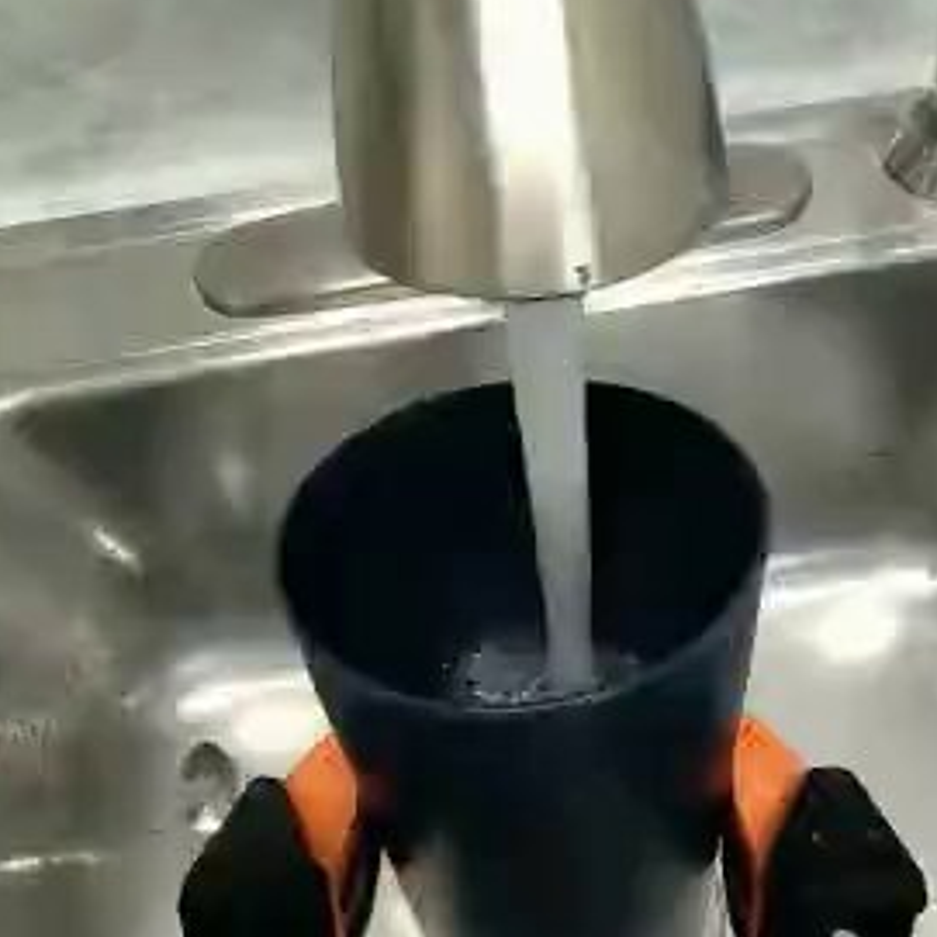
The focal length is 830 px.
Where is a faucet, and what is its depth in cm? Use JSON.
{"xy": [527, 136], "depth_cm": 9.7}
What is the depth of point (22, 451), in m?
0.339
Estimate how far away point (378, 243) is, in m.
0.106
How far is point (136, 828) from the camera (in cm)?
43.1
